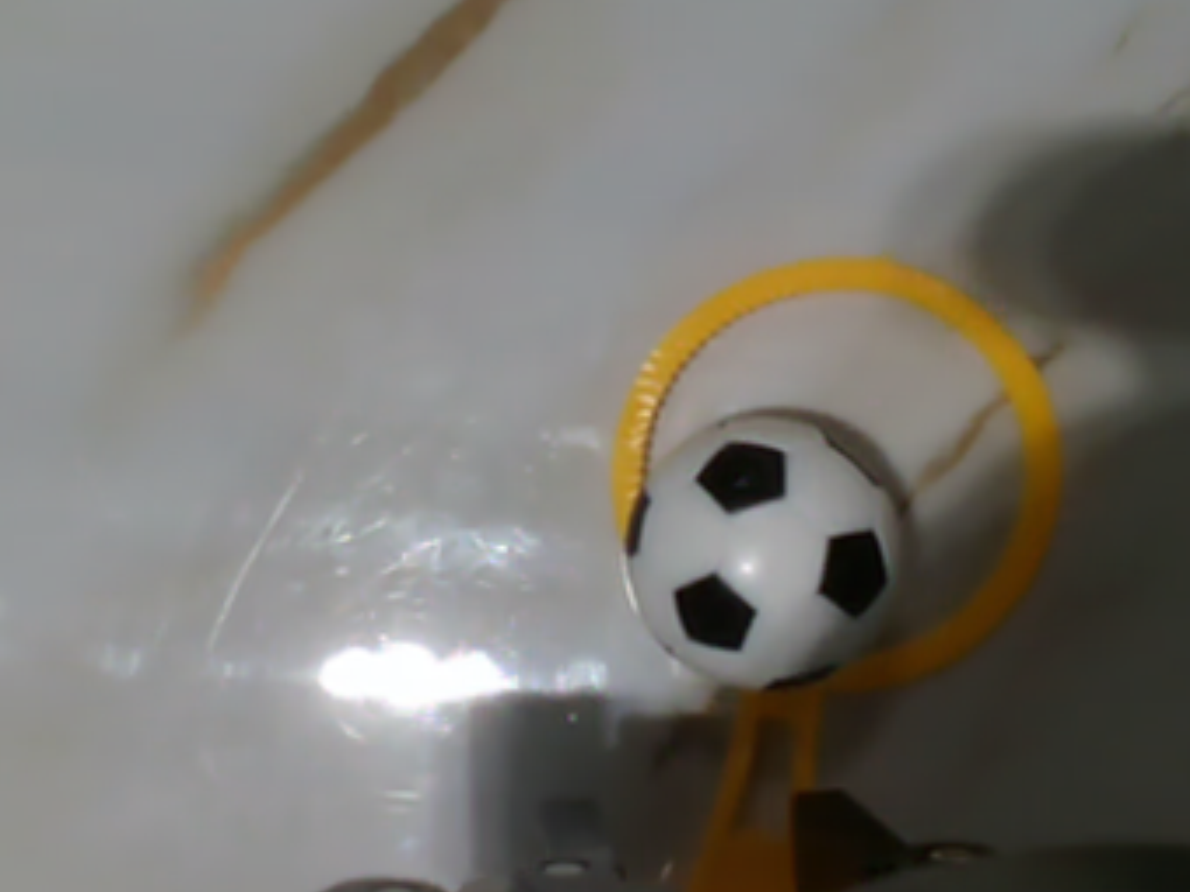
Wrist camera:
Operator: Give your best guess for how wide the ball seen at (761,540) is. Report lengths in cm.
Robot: Somewhere near 3.3 centimeters.
